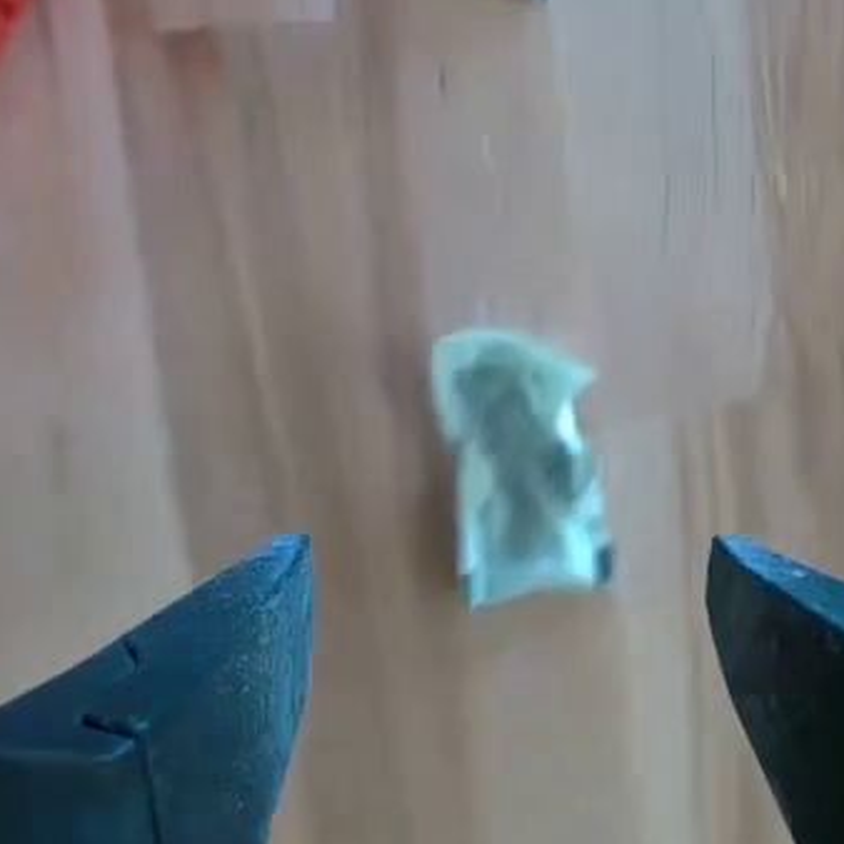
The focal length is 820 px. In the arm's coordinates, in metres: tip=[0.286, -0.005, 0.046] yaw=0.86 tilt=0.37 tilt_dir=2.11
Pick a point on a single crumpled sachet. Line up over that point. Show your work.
Single crumpled sachet: at (520, 498)
Going straight down, the gripper lands at: (459, 517)
Gap right in the image ≈ 0.012 m
Gap up in the image ≈ 0.004 m
Image right, in the arm's axes = (cos(yaw), sin(yaw)) = (cos(0.86), sin(0.86)) = (0.652, 0.758)
Image up, in the arm's axes = (-sin(yaw), cos(yaw)) = (-0.758, 0.652)
Move = gap right × image right + gap up × image up = 0.012 × (0.652, 0.758) + 0.004 × (-0.758, 0.652) = (0.005, 0.012) m
Goal = tip + move = (0.286, -0.005) + (0.005, 0.012) = (0.291, 0.007) m
Distance to move = √(0.005² + 0.012²) = 0.013 m
Lined up before moving (within 0.02 m)? 0.013 < 0.02, so yes
